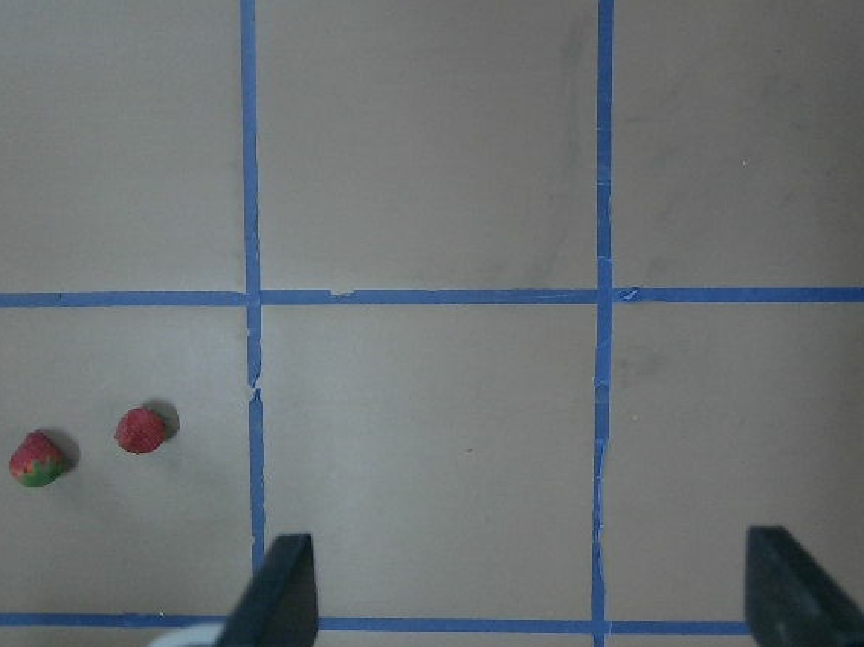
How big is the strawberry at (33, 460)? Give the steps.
Physical size ≈ 3.2 cm
Opposite edges: (20, 447), (53, 479)
Apparent size = √((53 - 20)² + (479 - 447)²) = 46 px
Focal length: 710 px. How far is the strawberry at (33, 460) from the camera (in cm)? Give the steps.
Distance from the camera = focal length × physical size / apparent size = 710 × 3.2 / 46 = 49.4 cm
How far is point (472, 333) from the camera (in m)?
0.491
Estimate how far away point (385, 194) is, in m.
0.485
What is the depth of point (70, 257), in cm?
49.4
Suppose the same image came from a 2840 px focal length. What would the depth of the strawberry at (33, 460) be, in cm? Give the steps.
Distance from the camera = focal length × physical size / apparent size = 2840 × 3.2 / 46 = 197.6 cm
